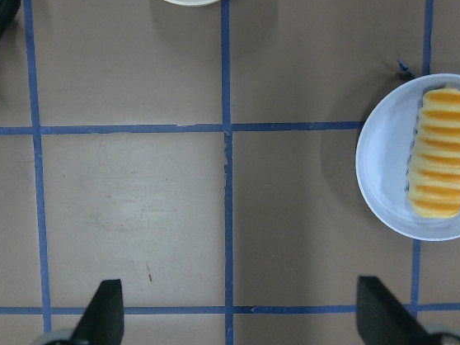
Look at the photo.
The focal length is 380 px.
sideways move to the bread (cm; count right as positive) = 25
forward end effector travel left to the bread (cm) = 28
